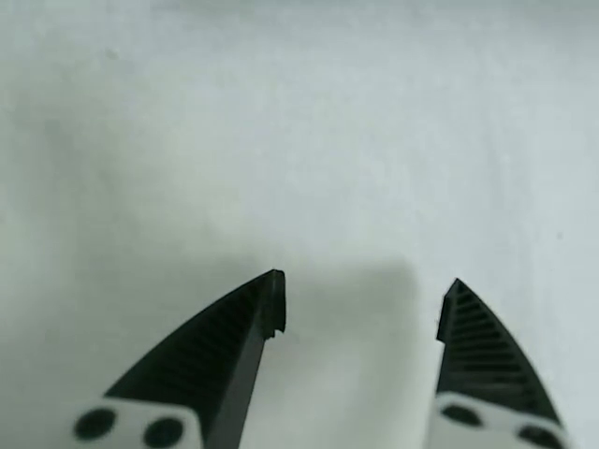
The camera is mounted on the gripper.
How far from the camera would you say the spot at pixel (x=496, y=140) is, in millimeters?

135 mm

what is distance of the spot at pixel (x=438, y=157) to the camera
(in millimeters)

136 mm

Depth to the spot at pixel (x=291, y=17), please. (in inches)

5.7 in

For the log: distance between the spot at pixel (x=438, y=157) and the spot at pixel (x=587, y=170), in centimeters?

4.5 cm

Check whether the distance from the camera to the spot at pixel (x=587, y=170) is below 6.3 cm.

No

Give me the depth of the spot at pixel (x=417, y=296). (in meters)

0.134 m

